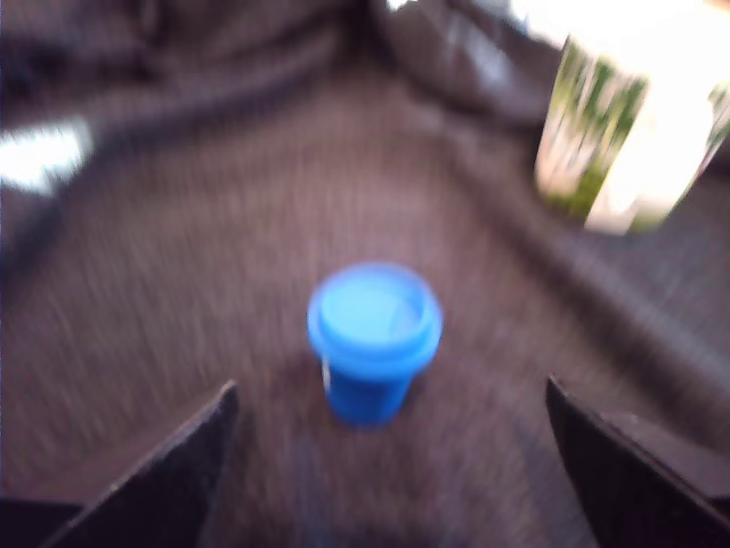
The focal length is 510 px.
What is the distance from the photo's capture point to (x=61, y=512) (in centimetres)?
7.2

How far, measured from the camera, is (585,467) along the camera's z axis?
111 mm

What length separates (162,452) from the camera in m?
0.096

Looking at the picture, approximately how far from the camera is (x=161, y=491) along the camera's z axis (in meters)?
0.096

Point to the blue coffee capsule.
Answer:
(375, 336)

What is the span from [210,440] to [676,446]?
92 mm

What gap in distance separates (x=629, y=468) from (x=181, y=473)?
0.280 feet

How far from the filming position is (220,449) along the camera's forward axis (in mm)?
120

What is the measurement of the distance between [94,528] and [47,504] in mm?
11

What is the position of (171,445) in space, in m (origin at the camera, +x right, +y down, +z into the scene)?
(-0.038, 0.033, 0.099)

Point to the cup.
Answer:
(627, 137)

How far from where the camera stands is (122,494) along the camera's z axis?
0.278ft

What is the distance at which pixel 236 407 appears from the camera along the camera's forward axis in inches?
5.27

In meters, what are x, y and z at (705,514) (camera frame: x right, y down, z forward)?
(0.050, 0.036, 0.076)

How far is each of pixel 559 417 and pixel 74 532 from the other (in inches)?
3.93

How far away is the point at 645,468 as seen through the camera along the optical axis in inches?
3.55
